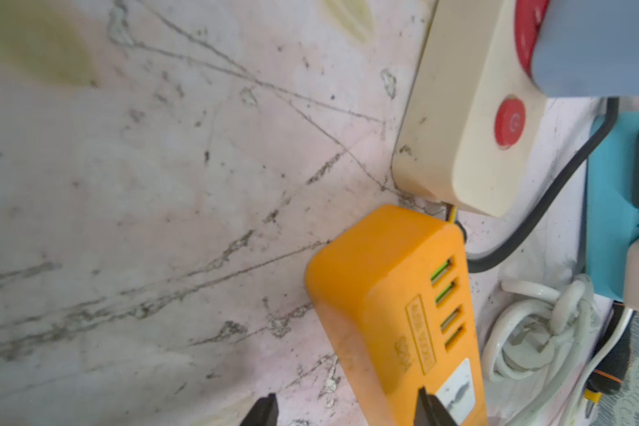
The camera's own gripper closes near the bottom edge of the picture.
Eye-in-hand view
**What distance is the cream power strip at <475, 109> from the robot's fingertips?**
around 0.098 m

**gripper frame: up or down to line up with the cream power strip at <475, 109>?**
up

